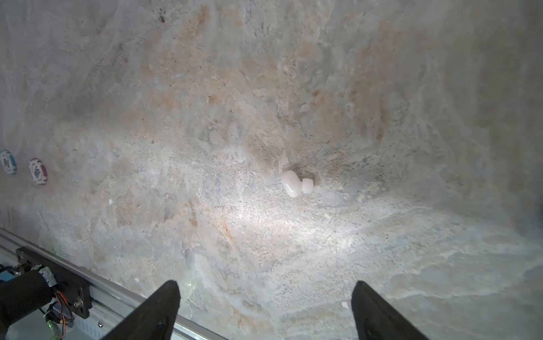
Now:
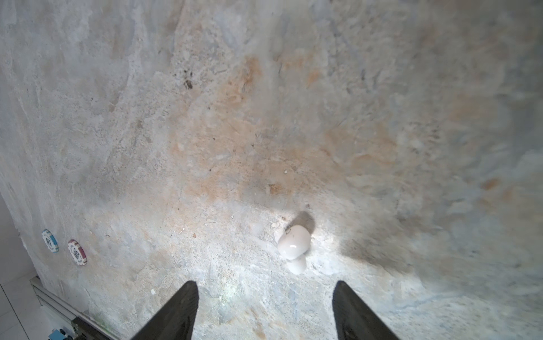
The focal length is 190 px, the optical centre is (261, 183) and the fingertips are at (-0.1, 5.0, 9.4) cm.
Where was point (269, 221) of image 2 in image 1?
[207, 125]
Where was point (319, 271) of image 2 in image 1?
[235, 160]
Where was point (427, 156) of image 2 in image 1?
[290, 76]
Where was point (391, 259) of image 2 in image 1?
[274, 145]
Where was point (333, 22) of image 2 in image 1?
out of view
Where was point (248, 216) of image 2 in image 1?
[193, 121]
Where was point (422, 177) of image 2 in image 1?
[288, 90]
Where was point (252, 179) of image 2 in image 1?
[198, 92]
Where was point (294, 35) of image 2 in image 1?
out of view
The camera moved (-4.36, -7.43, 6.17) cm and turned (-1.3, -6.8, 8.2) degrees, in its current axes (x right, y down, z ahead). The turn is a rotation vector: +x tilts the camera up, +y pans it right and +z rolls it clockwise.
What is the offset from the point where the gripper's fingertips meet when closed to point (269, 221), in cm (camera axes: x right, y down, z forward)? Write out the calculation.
Same point in image 1: (207, 125)
Lens distortion: small
With the camera's turn undone = (207, 125) rotated by (1.3, 6.8, -8.2) degrees = (223, 129)
Shift in y = 129 − 221 = -92 px
Pixels from centre = 129 − 183 = -54 px
Depth = (focal length × move down − pixels from centre × move ahead) / shift = (190 × (-7.43) − (-54) × 6.17) / (-92) = (-1411.7 − (-333.18)) / (-92) = -1078.52 / (-92) = 11.7 cm
Right of the camera = (x − centre x) × depth / focal length = (269 − 261) × 11.7 / 190 = 0.5 cm
Down from the camera = (y − centre y) × depth / focal length = (221 − 183) × 11.7 / 190 = 2.3 cm
From the fingertips = (right, down, depth) − fingertips = (0.5, 2.3, 11.7) − (-0.1, 5.0, 9.4) = (0.6, -2.7, 2.3) cm
Between the fingers? no
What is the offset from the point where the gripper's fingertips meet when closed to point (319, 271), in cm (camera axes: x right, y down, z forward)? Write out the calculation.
Same point in image 1: (235, 160)
Lens distortion: small
With the camera's turn undone = (235, 160) rotated by (1.3, 6.8, -8.2) degrees = (254, 158)
Shift in y = 158 − 271 = -113 px
Pixels from centre = 158 − 183 = -25 px
Depth = (focal length × move down − pixels from centre × move ahead) / shift = (190 × (-7.43) − (-25) × 6.17) / (-113) = (-1411.7 − (-154.25)) / (-113) = -1257.45 / (-113) = 11.1 cm
Right of the camera ≈ 3.4 cm
Down from the camera ≈ 4.8 cm
From the fingertips = (right, down, depth) − fingertips = (3.4, 4.8, 11.1) − (-0.1, 5.0, 9.4) = (3.5, -0.2, 1.7) cm
Between the fingers? no
